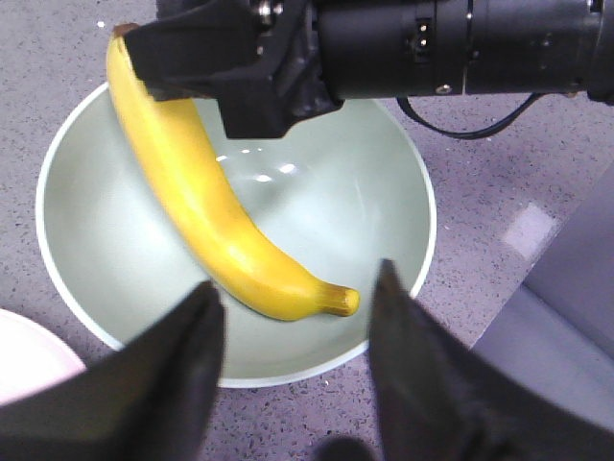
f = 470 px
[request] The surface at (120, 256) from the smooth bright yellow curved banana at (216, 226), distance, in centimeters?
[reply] 6.2 cm
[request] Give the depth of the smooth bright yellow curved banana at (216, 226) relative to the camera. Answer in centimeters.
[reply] 25.3 cm
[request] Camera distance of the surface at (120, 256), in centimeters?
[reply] 26.8 cm
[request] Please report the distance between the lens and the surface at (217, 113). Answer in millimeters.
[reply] 308 mm
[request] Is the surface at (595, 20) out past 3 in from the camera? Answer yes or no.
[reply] Yes
